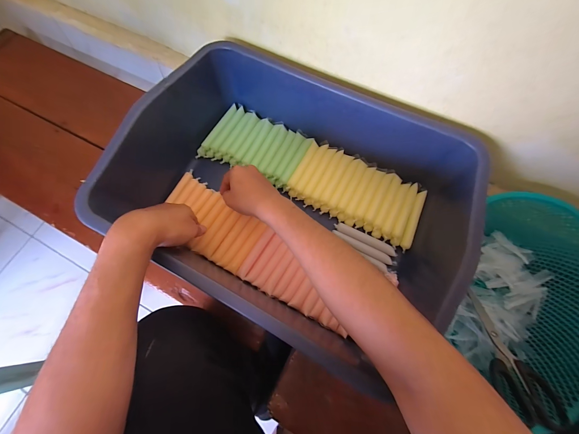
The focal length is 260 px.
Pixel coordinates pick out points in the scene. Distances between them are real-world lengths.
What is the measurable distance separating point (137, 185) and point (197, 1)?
0.33 meters

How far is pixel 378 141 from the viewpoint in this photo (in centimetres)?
45.0

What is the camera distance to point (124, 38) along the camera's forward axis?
0.57 meters

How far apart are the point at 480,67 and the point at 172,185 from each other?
50.2cm

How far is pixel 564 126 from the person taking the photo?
34.2 cm

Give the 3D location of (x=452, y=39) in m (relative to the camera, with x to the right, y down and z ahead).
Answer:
(0.194, -0.212, 0.305)

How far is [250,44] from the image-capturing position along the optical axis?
0.45 m

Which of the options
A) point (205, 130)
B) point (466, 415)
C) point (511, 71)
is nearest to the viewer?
point (466, 415)

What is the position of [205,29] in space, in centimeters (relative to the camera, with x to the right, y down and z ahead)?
(-15.5, -34.6, 47.0)

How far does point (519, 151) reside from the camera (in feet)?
1.29

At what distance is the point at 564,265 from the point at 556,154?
0.17 m

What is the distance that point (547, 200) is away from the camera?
0.37 m

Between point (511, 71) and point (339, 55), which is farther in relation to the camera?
point (339, 55)

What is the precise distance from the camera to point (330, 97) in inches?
16.55

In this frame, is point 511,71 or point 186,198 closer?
point 511,71

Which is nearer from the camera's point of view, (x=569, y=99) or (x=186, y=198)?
(x=569, y=99)

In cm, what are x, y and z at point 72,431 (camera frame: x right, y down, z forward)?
(-17.6, 17.3, 20.6)

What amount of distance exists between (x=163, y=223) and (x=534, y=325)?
56.4cm

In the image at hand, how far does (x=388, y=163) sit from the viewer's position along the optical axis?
18.52 inches

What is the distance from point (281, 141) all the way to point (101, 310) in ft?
1.28

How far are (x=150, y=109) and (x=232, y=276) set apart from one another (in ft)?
0.96

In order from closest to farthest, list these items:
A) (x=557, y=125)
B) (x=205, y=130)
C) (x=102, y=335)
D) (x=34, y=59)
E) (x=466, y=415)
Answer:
(x=466, y=415), (x=102, y=335), (x=557, y=125), (x=205, y=130), (x=34, y=59)

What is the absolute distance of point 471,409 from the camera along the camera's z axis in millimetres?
181
